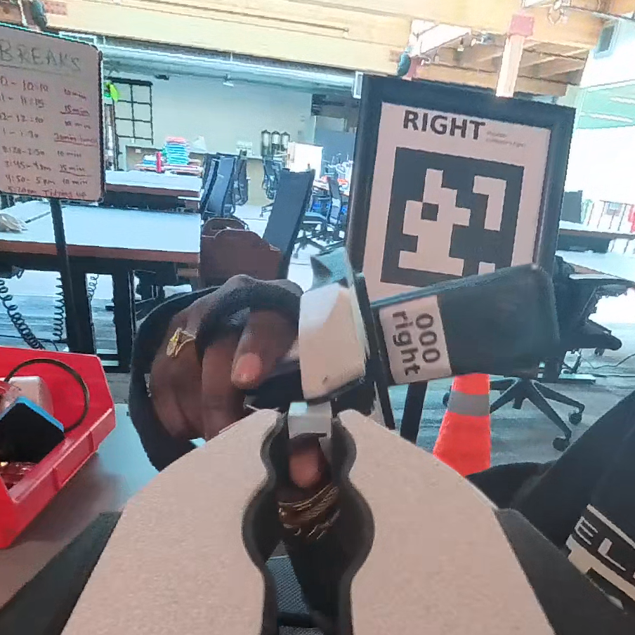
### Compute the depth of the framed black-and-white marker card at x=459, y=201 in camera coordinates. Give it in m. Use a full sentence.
The estimated depth of the framed black-and-white marker card at x=459, y=201 from the camera is 0.701 metres.

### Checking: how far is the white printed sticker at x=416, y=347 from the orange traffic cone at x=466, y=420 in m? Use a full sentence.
The real-world distance between the white printed sticker at x=416, y=347 and the orange traffic cone at x=466, y=420 is approximately 1.363 metres.

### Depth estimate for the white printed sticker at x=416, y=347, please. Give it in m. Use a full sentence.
The white printed sticker at x=416, y=347 is at a depth of 0.283 metres.

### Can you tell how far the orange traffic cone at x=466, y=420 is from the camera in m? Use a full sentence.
Measured from the camera, the orange traffic cone at x=466, y=420 is 1.563 metres away.

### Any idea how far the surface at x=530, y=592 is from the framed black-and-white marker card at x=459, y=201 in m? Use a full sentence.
From the surface at x=530, y=592 to the framed black-and-white marker card at x=459, y=201 it is 0.662 metres.

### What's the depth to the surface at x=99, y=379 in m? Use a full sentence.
The distance between the lens and the surface at x=99, y=379 is 0.591 metres.

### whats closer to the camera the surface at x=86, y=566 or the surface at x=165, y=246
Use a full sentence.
Between the surface at x=86, y=566 and the surface at x=165, y=246, the one that comes first in depth is the surface at x=86, y=566.

